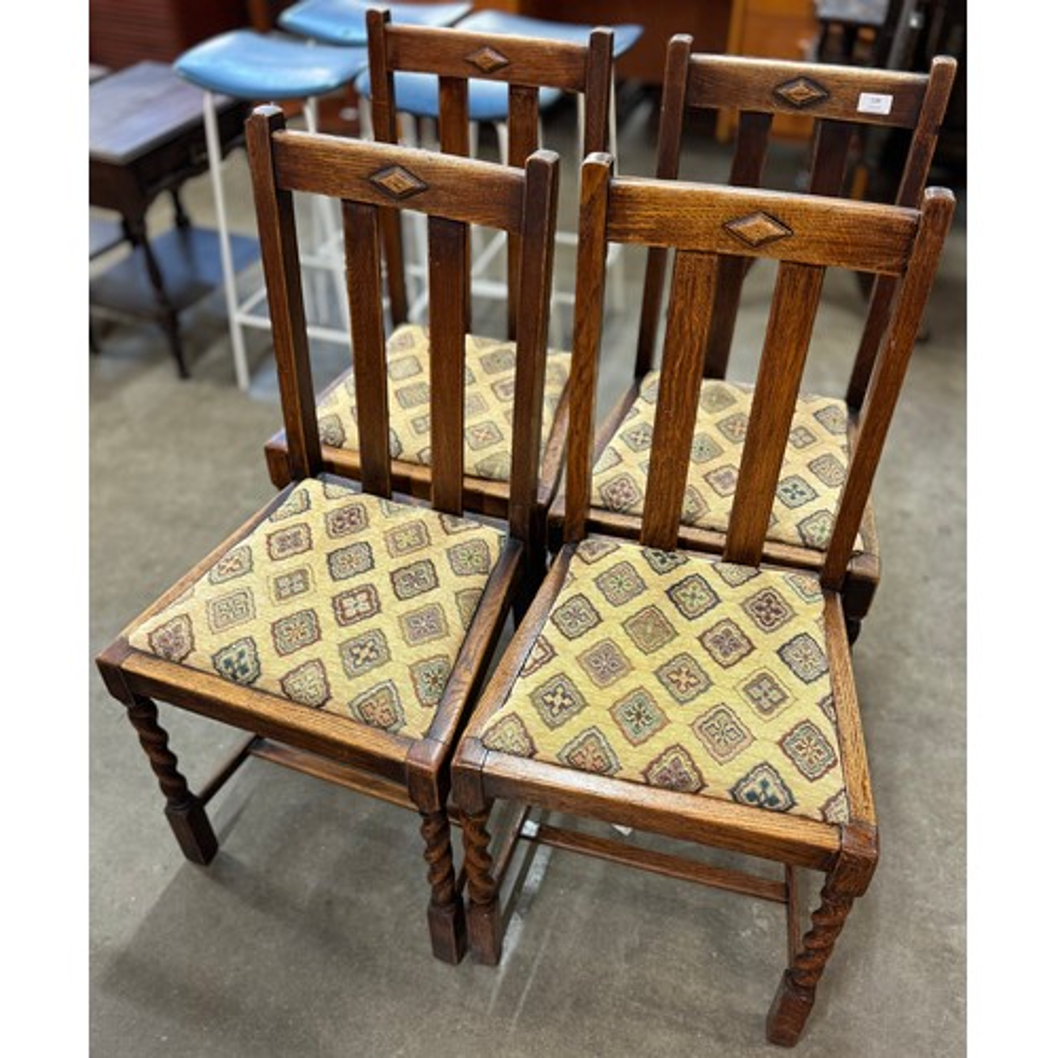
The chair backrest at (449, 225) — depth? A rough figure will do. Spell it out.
One hundred sixty-seven centimetres
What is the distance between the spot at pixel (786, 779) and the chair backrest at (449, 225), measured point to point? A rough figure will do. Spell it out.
Seventy-five centimetres
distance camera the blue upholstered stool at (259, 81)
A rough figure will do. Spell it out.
Two hundred forty-nine centimetres
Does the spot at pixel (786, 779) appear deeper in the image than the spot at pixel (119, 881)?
No
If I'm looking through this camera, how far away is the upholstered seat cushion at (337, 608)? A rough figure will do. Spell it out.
One hundred seventy-six centimetres
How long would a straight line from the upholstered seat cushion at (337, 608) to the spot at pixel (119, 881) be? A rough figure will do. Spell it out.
Fifty-eight centimetres
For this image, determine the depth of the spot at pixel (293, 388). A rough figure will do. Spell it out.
One hundred eighty-seven centimetres
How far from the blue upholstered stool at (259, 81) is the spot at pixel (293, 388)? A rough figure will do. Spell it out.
Eighty-eight centimetres
